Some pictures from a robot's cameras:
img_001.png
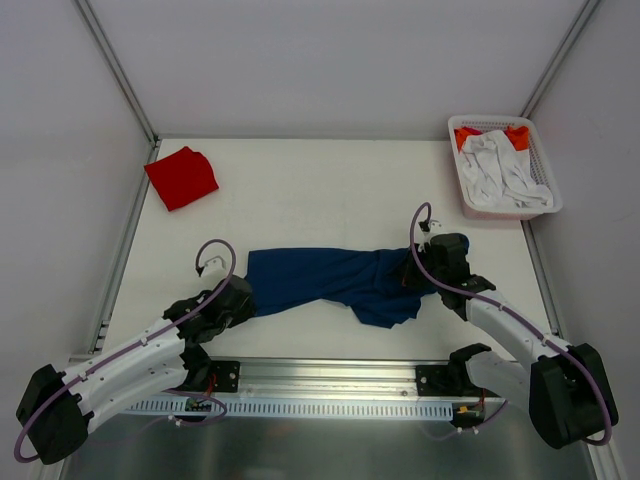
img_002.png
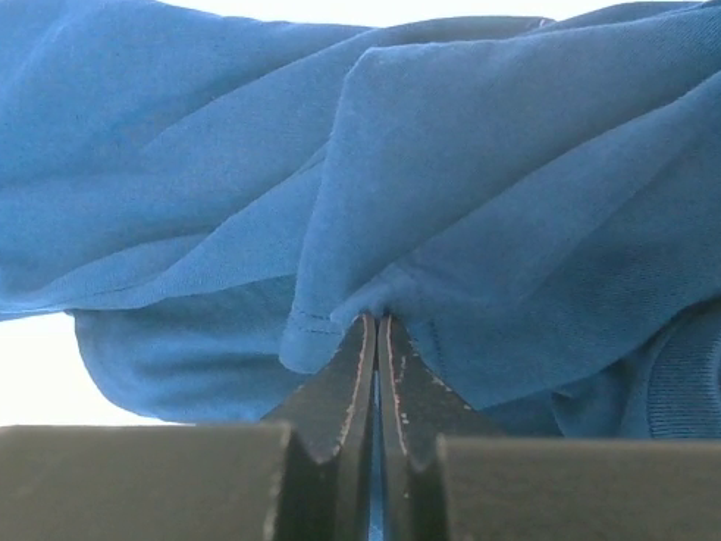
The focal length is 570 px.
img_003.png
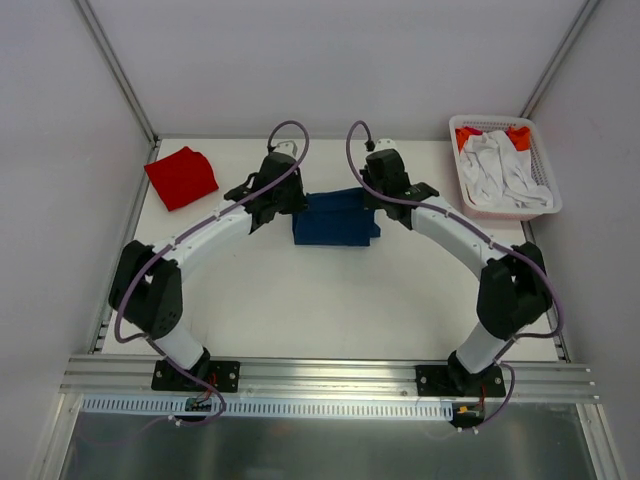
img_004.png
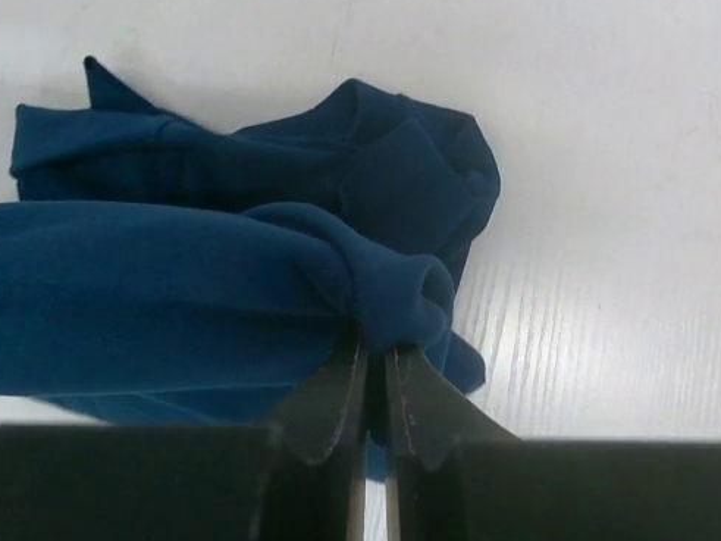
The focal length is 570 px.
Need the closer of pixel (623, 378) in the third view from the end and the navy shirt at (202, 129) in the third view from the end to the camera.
Pixel (623, 378) in the third view from the end

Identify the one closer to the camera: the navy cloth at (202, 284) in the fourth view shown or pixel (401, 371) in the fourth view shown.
Pixel (401, 371) in the fourth view shown

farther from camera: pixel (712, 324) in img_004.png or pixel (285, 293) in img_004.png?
Pixel (712, 324) in img_004.png

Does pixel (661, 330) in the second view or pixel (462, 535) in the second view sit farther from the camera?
Pixel (661, 330) in the second view

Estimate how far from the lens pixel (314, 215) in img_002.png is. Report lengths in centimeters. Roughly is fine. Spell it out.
Seventeen centimetres

